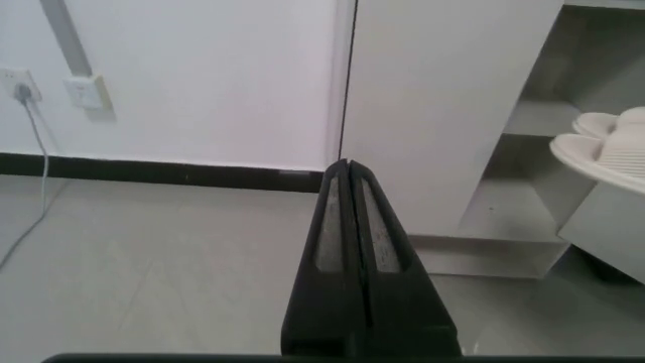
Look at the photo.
camera-to-point at column 474, row 185 distance - 53.6 cm
3D distance between the point at column 37, row 256 and the floor at column 150, row 262 - 22.7 cm
true distance the point at column 139, row 335 to the point at column 474, row 185 - 62.1 cm
the point at column 166, row 136 ↔ the point at column 142, row 288 distance - 33.2 cm
the point at column 529, row 85 to the point at column 42, row 69 straight line - 99.9 cm
